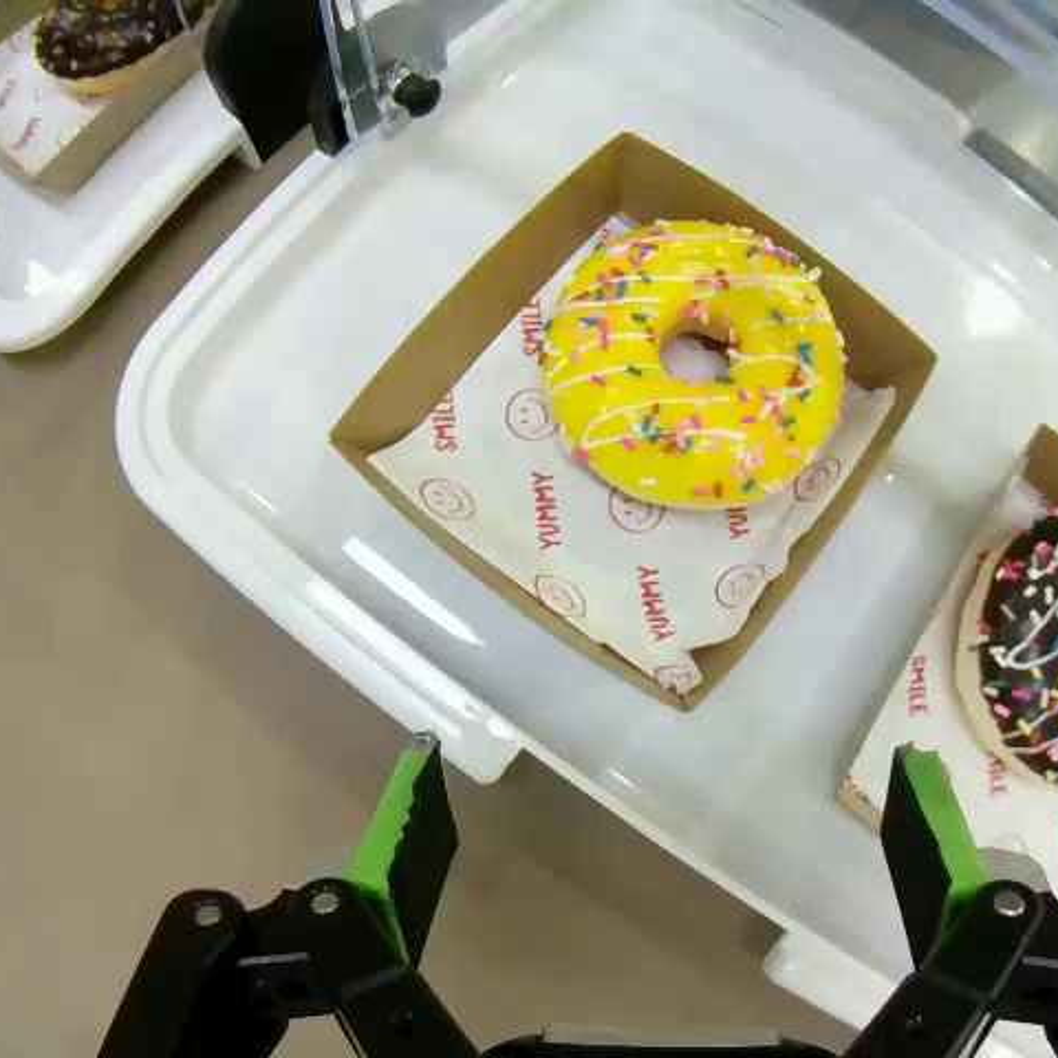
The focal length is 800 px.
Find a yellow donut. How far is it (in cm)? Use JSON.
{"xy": [675, 441], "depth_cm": 22.0}
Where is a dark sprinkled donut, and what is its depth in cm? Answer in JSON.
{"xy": [87, 38], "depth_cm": 23.2}
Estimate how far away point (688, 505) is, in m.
0.23
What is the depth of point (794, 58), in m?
0.29
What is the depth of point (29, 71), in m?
0.26
